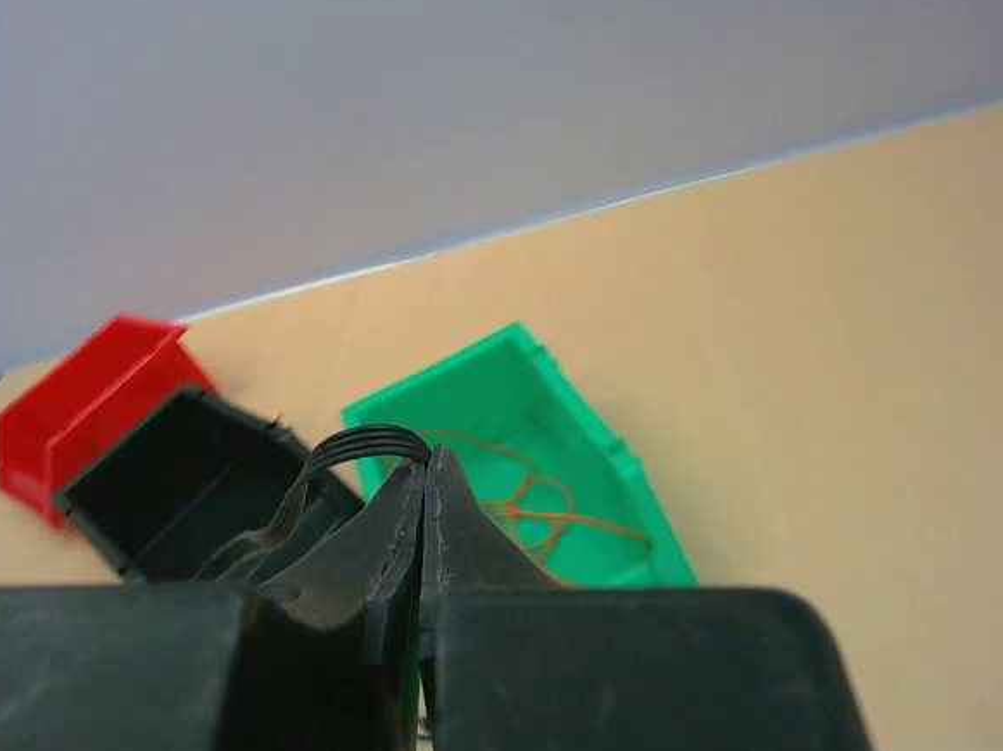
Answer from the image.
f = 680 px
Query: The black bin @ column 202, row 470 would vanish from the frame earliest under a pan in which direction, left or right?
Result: right
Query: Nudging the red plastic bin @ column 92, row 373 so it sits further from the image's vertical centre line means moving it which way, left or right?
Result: left
